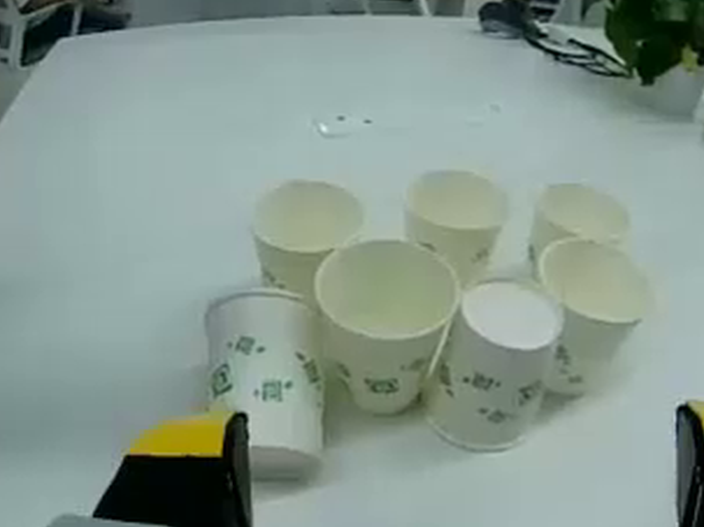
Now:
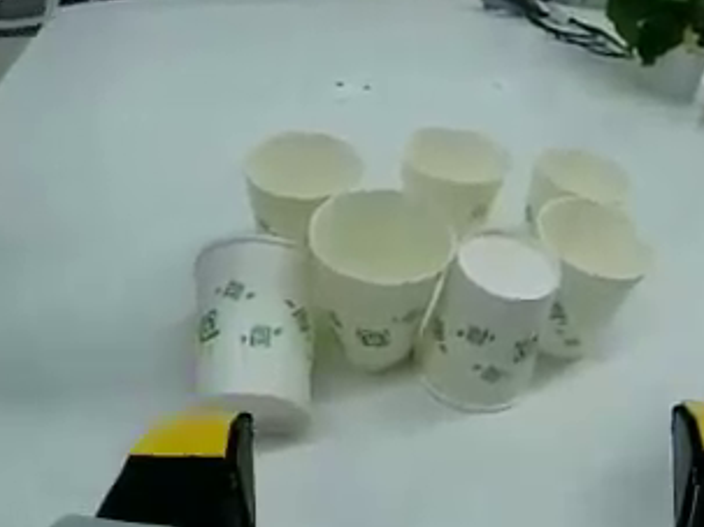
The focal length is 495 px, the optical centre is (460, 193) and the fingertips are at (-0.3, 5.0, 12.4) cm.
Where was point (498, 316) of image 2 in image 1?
[502, 364]
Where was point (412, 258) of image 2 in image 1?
[417, 312]
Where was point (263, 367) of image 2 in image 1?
[276, 420]
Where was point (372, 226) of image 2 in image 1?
[377, 280]
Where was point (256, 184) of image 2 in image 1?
[262, 238]
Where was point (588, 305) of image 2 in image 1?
[591, 343]
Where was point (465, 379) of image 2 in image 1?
[472, 421]
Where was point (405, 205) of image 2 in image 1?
[408, 255]
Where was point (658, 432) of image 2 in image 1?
[661, 452]
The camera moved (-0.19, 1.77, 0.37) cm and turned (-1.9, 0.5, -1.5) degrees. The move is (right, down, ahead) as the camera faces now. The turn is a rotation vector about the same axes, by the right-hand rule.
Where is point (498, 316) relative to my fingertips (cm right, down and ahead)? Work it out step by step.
In image 1: (502, 364)
Lens distortion: too large to triangulate
Depth by eye ≈ 22.7 cm
Right of the camera ≈ 1.8 cm
Down from the camera ≈ 5.8 cm
Offset = (right, down, depth) − fingertips = (1.8, 5.8, 22.7) − (-0.3, 5.0, 12.4) = (2.1, 0.8, 10.3) cm
Would closing now pinch that exact spot? no
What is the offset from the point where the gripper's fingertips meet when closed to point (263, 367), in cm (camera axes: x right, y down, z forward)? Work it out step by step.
In image 1: (276, 420)
Lens distortion: too large to triangulate
Depth by eye ≈ 19.4 cm
Right of the camera ≈ -8.6 cm
Down from the camera ≈ 7.6 cm
Offset = (right, down, depth) − fingertips = (-8.6, 7.6, 19.4) − (-0.3, 5.0, 12.4) = (-8.3, 2.6, 7.0) cm
Would closing now pinch that exact spot? no
